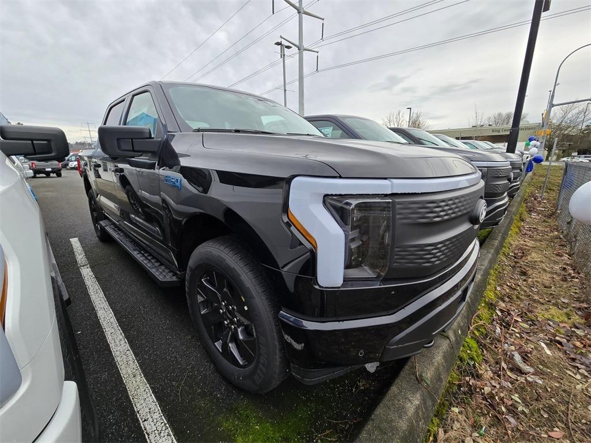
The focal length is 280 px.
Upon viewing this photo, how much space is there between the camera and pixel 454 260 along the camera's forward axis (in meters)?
1.43

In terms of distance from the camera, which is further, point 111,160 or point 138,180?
point 111,160

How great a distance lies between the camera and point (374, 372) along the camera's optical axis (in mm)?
1892

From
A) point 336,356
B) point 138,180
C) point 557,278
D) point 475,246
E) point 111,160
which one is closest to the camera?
point 336,356

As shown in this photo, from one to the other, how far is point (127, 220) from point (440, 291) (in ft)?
9.56

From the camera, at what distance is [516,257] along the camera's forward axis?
4.14 meters

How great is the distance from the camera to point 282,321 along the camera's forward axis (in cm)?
126

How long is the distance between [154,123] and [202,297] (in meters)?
1.42

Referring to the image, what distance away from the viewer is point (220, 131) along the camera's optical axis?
1.98 m

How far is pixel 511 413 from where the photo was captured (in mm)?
1676

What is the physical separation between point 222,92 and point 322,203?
6.61ft

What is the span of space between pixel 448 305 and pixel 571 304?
270 centimetres

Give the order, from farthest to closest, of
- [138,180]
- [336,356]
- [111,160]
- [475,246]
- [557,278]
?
[557,278]
[111,160]
[138,180]
[475,246]
[336,356]

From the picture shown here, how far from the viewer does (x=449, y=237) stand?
4.34 feet

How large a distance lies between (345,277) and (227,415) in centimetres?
113

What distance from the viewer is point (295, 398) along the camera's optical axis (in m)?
1.70

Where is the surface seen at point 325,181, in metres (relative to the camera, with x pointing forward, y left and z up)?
(1.12, -0.12, 0.16)

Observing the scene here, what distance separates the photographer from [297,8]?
12.3 metres

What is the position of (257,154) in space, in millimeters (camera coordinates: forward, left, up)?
(1436, 196, 344)

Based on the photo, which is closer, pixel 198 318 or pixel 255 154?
pixel 255 154

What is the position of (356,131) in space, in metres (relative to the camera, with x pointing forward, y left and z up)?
(4.40, -0.97, 1.41)

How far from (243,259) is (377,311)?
70 cm

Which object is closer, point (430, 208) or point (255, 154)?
point (430, 208)
